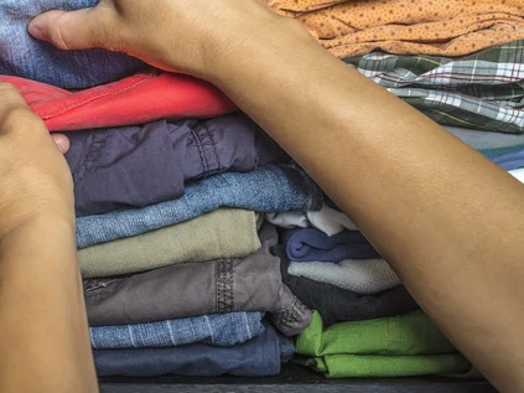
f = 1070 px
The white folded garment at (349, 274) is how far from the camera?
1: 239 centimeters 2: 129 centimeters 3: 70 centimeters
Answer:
3
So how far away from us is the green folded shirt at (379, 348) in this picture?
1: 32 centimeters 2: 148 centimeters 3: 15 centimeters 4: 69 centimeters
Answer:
4
